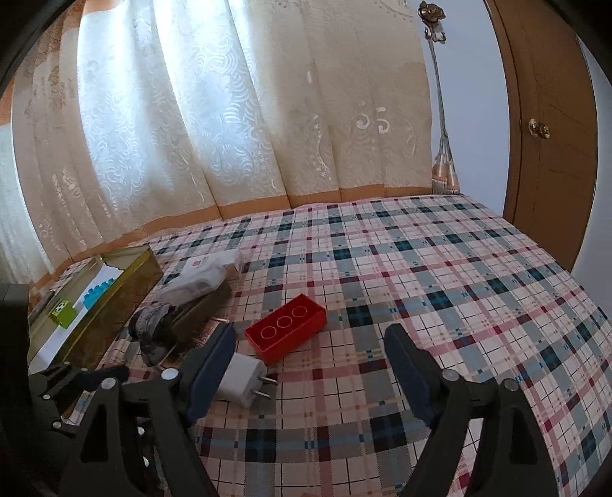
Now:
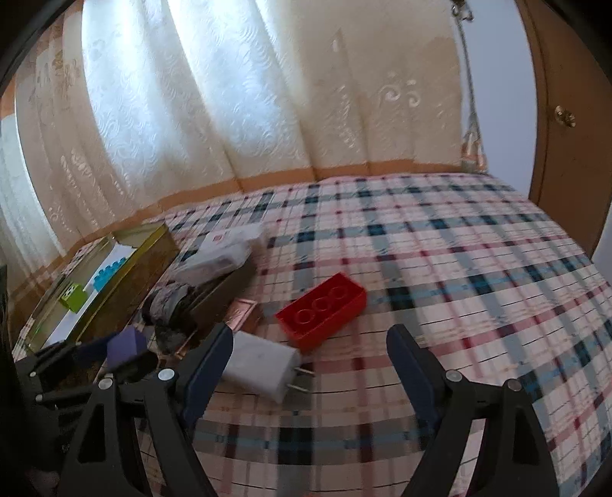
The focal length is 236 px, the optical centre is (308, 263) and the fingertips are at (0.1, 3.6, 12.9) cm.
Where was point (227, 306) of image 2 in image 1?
[203, 324]
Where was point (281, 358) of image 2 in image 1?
[250, 368]
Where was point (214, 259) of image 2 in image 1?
[193, 281]
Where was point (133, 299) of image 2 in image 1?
[120, 317]
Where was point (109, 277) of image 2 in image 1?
[98, 296]
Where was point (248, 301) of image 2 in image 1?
[222, 320]
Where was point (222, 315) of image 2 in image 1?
[198, 331]
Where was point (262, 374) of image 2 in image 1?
[234, 382]
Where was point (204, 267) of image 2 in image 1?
[184, 289]
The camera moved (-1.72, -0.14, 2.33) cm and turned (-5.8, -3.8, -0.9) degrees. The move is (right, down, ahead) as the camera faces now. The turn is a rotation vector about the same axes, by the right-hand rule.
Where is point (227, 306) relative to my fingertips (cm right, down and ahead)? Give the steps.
Match in image 1: (203, 324)
Lens distortion: too large to triangulate
Depth by eye ≈ 19.0 cm
Right of the camera ≈ -7.0 cm
Down from the camera ≈ 3.7 cm
From the fingertips = (right, down, depth) - fingertips = (-7.0, 3.7, 19.0) - (0.1, 3.6, 12.9) = (-7.1, 0.1, 6.1) cm
If I closed now, would that point be between the fingertips? no
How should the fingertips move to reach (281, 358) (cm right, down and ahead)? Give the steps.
Match in image 1: (250, 368)
Lens distortion: too large to triangulate
Depth by eye ≈ 13.9 cm
Right of the camera ≈ -1.7 cm
Down from the camera ≈ 6.0 cm
From the fingertips = (right, down, depth) - fingertips = (-1.7, 6.0, 13.9) - (0.1, 3.6, 12.9) = (-1.8, 2.4, 1.0) cm
If I closed now, would that point be between the fingertips? no
